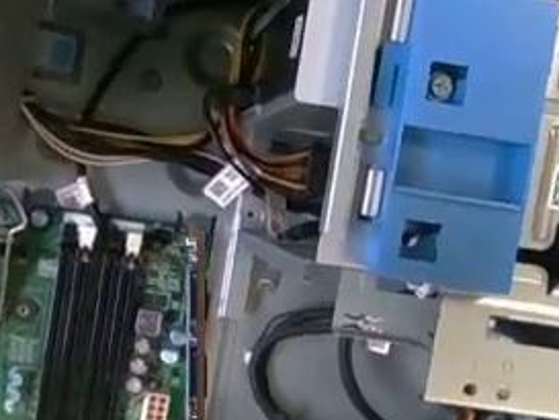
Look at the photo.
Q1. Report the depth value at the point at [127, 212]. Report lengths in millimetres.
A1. Maybe 374mm.

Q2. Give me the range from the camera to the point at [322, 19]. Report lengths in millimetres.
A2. That's 233mm.

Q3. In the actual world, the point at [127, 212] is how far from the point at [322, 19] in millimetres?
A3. My estimate is 172mm.

